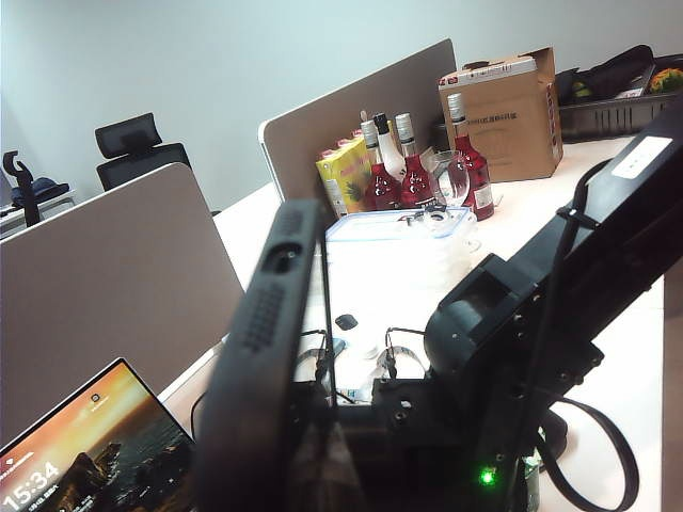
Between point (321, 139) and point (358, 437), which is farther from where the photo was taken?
point (321, 139)

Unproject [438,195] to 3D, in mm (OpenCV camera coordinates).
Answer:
(183, -129, 1013)

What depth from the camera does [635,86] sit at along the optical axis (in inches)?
55.13

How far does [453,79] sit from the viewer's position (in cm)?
122.4

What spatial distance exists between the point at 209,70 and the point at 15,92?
2146mm

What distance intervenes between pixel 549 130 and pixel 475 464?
115.0cm

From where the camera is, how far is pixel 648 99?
1239 mm

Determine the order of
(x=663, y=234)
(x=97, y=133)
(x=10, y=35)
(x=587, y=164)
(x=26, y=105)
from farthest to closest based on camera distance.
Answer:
(x=26, y=105) → (x=10, y=35) → (x=97, y=133) → (x=587, y=164) → (x=663, y=234)

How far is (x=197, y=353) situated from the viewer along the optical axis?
0.855 metres

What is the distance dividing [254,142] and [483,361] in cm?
296.3

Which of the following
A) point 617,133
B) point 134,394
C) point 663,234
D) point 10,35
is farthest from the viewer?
point 10,35

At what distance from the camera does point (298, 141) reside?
1082mm

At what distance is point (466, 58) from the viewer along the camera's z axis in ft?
7.011

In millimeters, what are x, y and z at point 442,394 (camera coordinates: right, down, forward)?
(47, 71, 251)

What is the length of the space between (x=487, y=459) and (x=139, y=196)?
2.276 feet

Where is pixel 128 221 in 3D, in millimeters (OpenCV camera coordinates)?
(-341, -55, 747)

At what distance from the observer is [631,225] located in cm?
20.7

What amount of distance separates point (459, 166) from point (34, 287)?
805mm

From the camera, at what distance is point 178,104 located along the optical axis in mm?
3144

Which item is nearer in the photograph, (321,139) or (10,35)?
(321,139)

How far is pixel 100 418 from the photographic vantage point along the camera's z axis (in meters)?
0.545

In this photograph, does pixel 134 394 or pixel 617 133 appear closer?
pixel 134 394

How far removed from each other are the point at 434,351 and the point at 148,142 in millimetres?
2534
